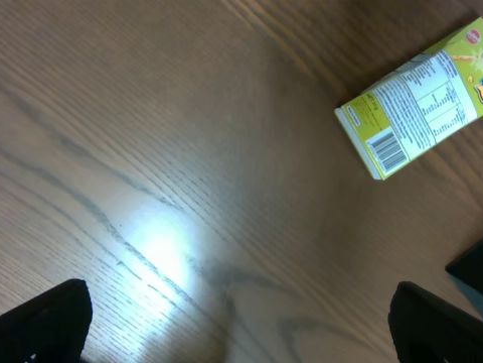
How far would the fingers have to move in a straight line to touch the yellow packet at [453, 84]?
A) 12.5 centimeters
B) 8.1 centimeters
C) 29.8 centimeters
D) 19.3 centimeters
C) 29.8 centimeters
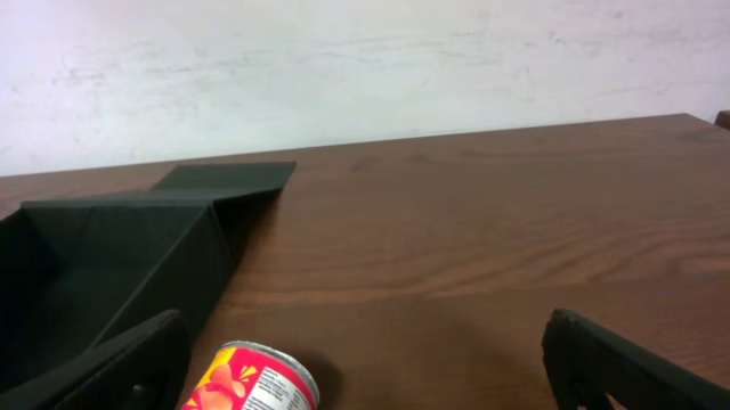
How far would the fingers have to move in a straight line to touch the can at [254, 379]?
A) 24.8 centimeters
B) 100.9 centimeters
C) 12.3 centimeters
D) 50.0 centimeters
C) 12.3 centimeters
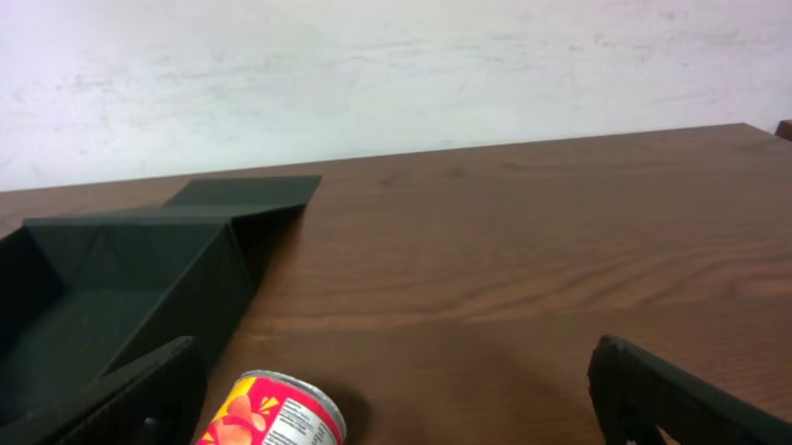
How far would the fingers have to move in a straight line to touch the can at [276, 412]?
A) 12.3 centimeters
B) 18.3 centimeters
A) 12.3 centimeters
